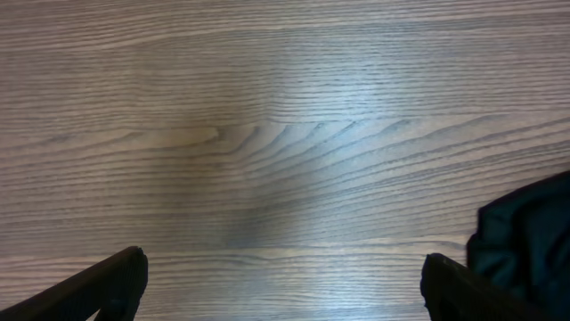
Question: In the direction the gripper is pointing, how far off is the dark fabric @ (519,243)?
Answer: 0.155 m.

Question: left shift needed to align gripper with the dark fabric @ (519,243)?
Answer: No.

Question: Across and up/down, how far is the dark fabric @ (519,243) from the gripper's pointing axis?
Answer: Right by 0.238 m, down by 0.132 m.

